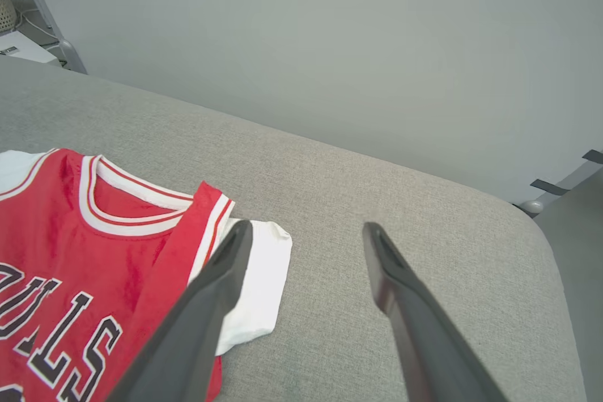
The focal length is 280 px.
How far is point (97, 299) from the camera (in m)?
0.232
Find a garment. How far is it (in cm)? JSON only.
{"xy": [74, 247], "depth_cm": 25.5}
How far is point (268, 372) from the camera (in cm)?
23.1
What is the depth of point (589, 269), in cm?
84.8
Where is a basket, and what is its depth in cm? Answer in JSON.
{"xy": [1, 17], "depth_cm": 104.5}
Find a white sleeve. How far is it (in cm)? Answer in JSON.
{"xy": [250, 319], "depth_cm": 23.7}
